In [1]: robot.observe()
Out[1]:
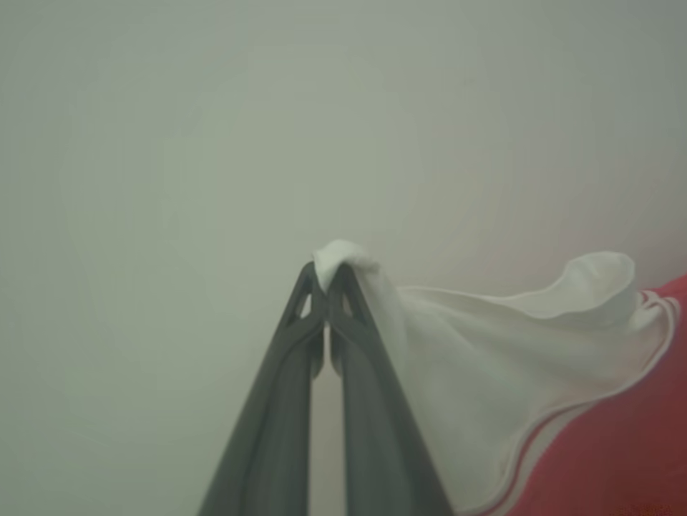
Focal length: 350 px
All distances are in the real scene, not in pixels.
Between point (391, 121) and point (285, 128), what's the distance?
About 3.0 inches, straight-line.
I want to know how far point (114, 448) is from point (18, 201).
Close to 7.4 inches.
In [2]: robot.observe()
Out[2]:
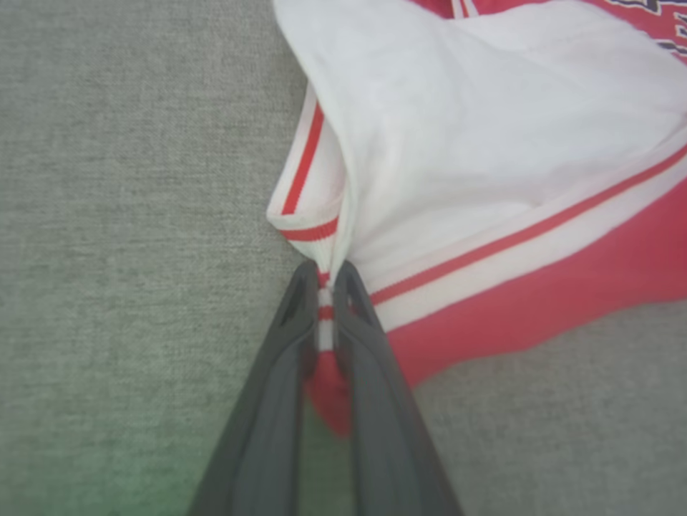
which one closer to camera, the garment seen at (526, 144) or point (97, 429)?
Point (97, 429), I think.
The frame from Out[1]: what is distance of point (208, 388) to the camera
Maybe 9.7 inches.
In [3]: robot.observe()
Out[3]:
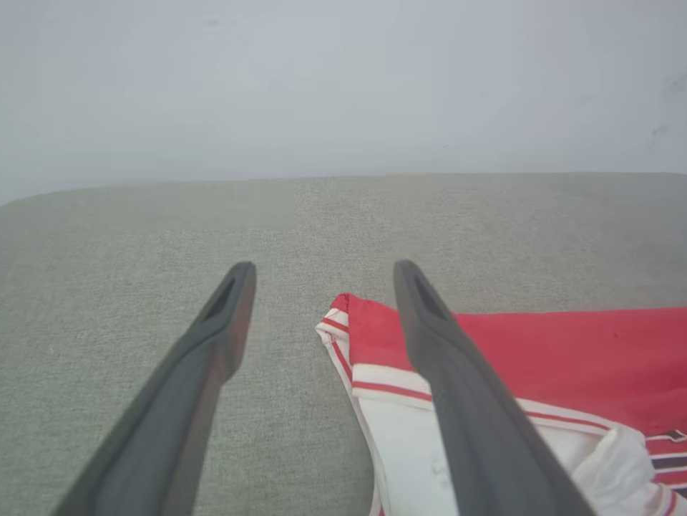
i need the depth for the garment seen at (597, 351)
It's roughly 9.6 inches from the lens.
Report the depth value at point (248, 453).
Estimated at 7.5 inches.
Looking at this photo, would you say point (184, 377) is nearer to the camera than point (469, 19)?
yes
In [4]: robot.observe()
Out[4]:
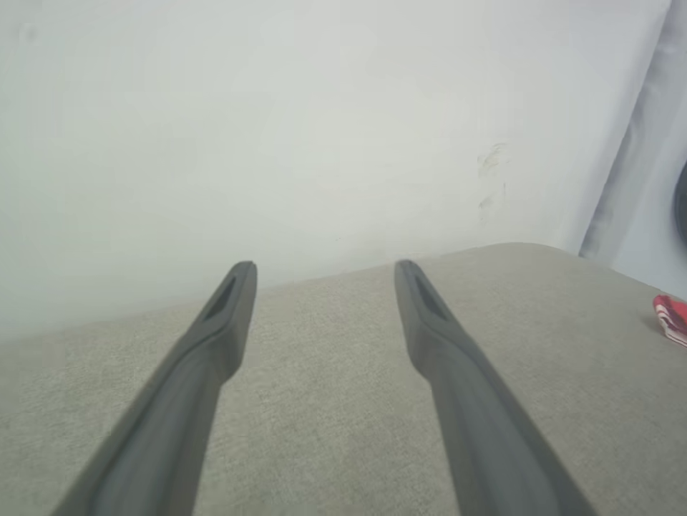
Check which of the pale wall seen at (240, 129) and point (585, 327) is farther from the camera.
The pale wall seen at (240, 129).
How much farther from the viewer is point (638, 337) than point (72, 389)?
That's about 4.2 inches.
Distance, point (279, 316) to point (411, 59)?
approx 17.6 inches
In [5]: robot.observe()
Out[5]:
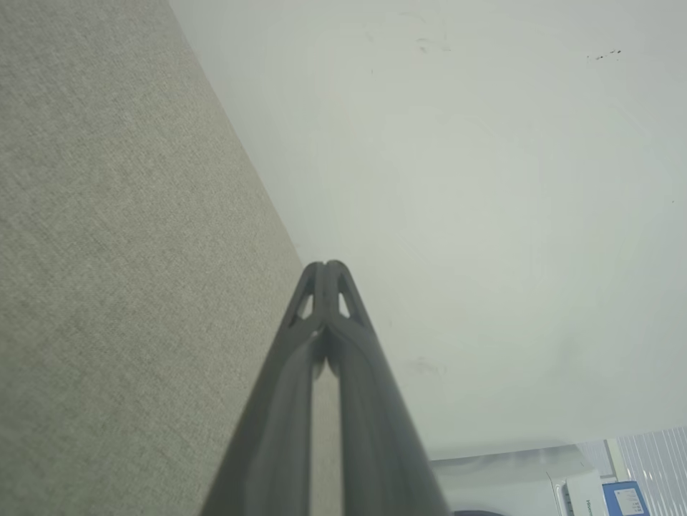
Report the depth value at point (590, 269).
Maybe 27.6 inches.
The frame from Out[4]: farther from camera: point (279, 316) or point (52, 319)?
Point (52, 319) is further away.
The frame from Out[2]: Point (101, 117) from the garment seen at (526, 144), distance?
It's about 5.4 inches.
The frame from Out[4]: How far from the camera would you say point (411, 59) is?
It's 21.0 inches away.
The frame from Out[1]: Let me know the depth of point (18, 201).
Depth: 9.3 inches.
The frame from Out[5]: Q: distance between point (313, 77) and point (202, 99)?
~9.8 inches
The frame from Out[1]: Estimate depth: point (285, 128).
Roughly 9.4 inches from the viewpoint.
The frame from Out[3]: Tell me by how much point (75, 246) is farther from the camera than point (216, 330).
Point (75, 246) is 9.5 inches farther back.
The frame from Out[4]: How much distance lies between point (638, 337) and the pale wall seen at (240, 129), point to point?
Approximately 20.0 inches.
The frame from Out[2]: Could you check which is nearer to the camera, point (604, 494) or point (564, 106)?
That's point (604, 494).
